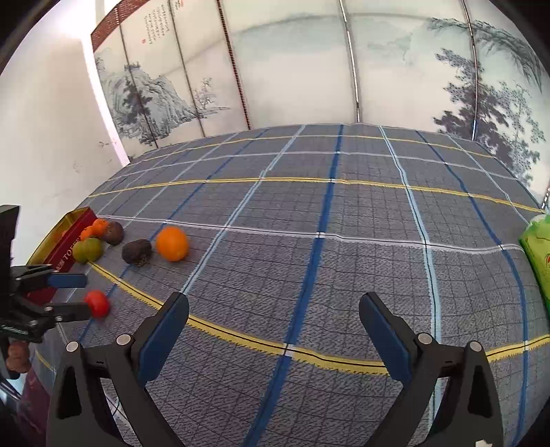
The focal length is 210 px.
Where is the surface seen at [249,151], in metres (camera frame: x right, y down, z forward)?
(-0.053, -0.171, 0.419)

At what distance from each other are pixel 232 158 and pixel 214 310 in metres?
0.332

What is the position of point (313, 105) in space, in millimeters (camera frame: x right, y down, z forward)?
(162, -528, 746)

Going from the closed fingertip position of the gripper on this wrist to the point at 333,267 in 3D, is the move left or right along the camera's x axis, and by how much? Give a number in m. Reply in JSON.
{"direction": "right", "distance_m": 0.047}

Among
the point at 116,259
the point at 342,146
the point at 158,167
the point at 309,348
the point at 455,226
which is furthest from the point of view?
the point at 158,167

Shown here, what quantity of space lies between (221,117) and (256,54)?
0.433 meters

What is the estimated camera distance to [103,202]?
0.443 m

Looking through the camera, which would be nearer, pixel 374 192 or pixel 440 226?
pixel 440 226

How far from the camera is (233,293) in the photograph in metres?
0.164

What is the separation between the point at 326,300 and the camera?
14.5 cm

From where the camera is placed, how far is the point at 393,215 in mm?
197

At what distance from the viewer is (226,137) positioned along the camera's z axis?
57.5 centimetres

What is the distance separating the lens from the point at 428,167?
0.262 metres

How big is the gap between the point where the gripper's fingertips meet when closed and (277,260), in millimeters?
56

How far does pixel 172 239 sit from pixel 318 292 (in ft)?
0.473

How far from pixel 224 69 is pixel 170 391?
1.107m

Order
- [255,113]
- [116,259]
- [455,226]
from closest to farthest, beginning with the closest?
[455,226] → [116,259] → [255,113]

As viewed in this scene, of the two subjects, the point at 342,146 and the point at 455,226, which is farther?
the point at 342,146

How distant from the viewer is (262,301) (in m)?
0.155

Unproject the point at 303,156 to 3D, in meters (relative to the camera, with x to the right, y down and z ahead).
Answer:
(0.050, -0.133, 0.347)

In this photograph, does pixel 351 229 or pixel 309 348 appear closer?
pixel 309 348

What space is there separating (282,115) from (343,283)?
0.867 m

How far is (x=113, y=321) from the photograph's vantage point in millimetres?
155

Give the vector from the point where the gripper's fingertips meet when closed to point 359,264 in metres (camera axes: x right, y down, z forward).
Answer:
(0.068, -0.011, 0.033)

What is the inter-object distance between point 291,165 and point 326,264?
20.8 cm

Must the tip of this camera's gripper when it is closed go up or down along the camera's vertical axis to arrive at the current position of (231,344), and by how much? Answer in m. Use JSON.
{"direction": "down", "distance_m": 0.041}

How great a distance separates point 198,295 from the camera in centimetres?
16.9
